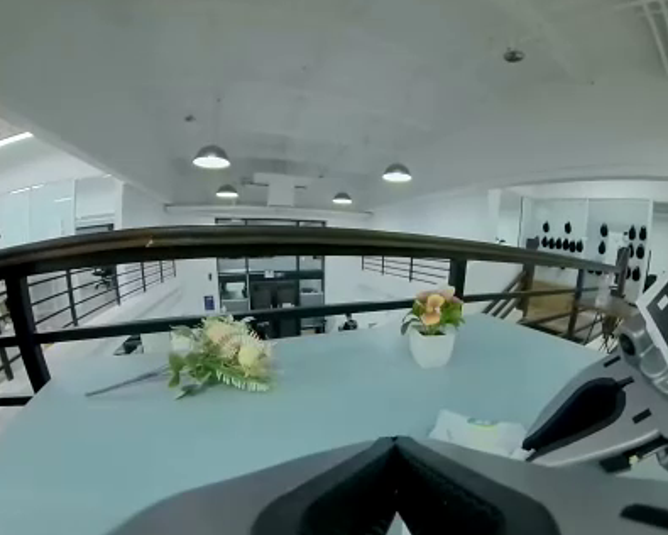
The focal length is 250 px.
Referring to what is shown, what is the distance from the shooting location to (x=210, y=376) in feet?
1.227

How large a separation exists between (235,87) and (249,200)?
320.6cm

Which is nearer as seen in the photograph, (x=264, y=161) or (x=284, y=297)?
(x=264, y=161)

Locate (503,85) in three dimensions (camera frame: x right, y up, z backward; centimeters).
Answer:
(223.6, 273.9, -283.4)

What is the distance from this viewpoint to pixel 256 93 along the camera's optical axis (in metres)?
3.612

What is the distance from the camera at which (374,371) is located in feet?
1.339

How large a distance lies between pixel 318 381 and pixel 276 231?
404mm

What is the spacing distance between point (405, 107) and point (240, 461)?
4.816 meters

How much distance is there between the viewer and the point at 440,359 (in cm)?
40.8

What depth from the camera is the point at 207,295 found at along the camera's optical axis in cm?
641.6

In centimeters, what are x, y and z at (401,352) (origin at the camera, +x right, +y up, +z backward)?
(13.3, -17.1, -47.9)

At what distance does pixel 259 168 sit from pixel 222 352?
20.282ft

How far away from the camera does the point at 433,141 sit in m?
4.574

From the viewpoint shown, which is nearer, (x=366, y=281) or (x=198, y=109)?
(x=198, y=109)

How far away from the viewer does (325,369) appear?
423 mm

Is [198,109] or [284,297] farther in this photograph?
[284,297]

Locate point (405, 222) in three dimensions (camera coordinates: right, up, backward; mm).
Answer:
(1682, 1116, -6027)

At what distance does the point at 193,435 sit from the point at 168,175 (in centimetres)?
634.1

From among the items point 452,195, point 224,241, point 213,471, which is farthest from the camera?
point 452,195

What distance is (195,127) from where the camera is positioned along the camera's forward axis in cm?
421.1

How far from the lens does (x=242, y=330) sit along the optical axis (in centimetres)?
40.6

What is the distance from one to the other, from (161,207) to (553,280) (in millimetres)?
8309

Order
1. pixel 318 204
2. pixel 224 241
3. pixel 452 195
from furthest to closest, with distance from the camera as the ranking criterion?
pixel 318 204 → pixel 452 195 → pixel 224 241
